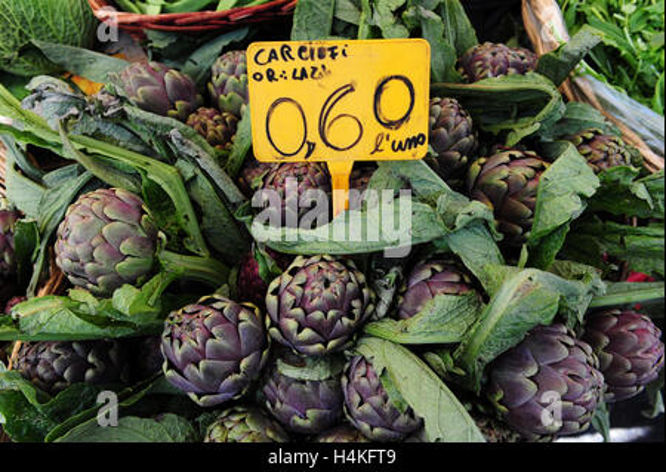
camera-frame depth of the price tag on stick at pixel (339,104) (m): 0.695
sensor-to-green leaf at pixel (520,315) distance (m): 0.631
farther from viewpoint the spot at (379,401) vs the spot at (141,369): spot at (141,369)
